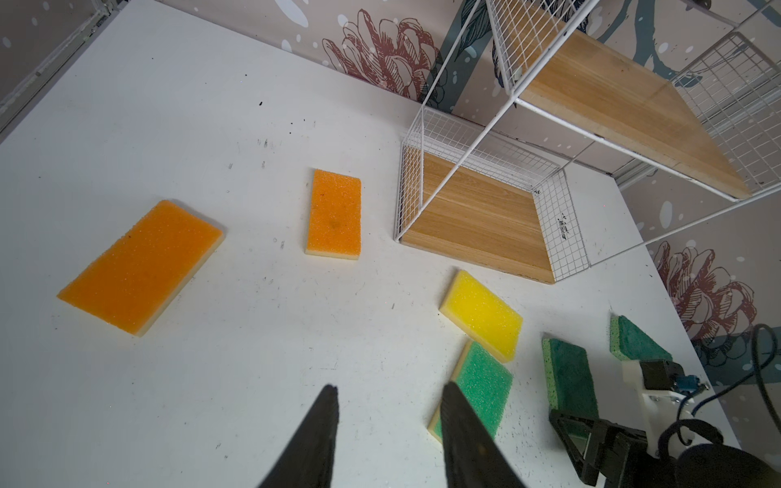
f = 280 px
**To get to the yellow sponge at pixel [473, 307] in this view, which way must the orange sponge at pixel [131, 282] slide, left or right?**
Right

**The yellow sponge at pixel [473, 307] is the goal; which way does the orange sponge at pixel [131, 282] move relative to the camera: farther or closer?**
Farther

